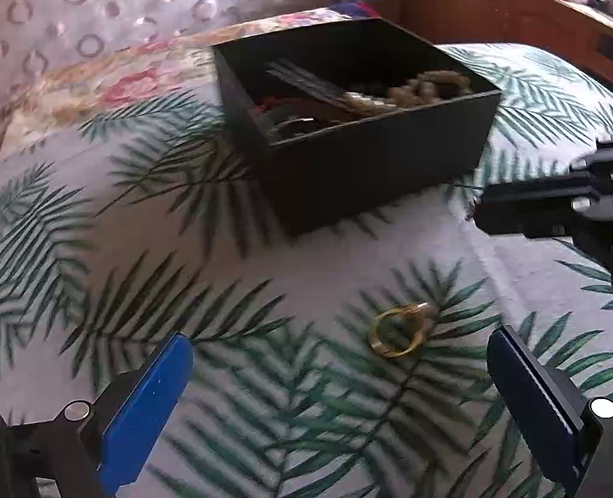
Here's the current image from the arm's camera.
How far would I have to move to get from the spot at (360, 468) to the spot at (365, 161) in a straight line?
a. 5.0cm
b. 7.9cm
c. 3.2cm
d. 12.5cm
d.
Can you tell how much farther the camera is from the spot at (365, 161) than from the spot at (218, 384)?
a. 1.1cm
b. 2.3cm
b.
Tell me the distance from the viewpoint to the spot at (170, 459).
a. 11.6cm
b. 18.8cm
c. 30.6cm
a.
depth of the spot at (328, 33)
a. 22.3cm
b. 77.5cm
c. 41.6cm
a.
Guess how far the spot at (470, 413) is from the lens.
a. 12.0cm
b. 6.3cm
a.
